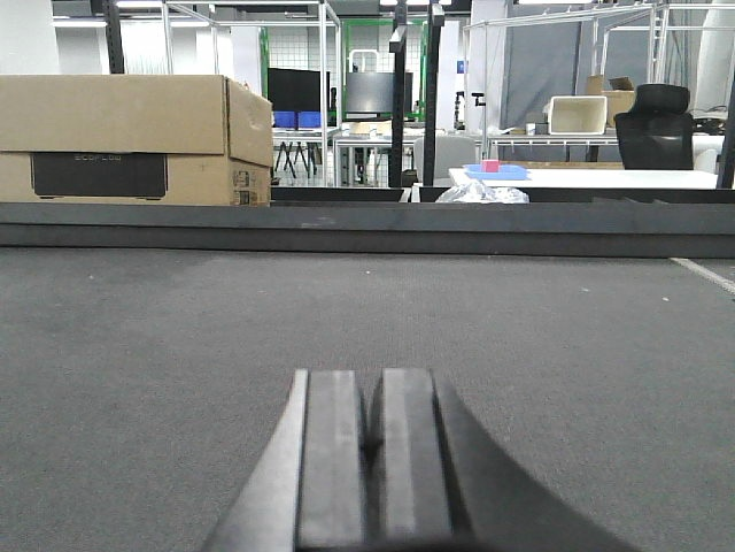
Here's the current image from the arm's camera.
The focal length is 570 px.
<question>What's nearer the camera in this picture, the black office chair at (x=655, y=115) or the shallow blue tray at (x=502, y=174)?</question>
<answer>The shallow blue tray.</answer>
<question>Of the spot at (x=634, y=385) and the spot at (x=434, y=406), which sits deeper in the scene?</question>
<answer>The spot at (x=634, y=385).</answer>
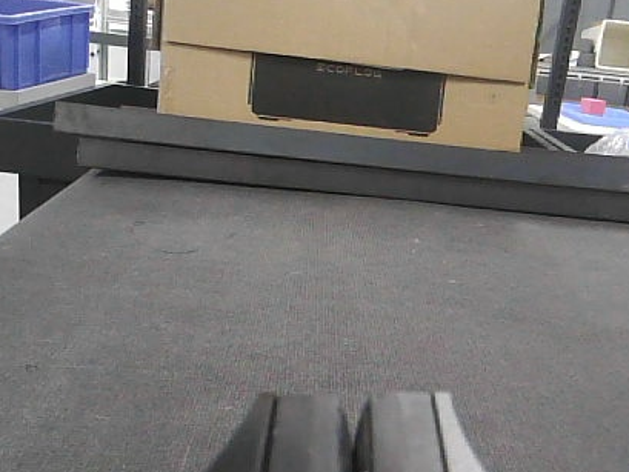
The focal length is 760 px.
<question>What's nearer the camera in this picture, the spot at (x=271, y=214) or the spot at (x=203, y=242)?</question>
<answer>The spot at (x=203, y=242).</answer>
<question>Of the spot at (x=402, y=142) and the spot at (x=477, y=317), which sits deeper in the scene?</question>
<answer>The spot at (x=402, y=142).</answer>
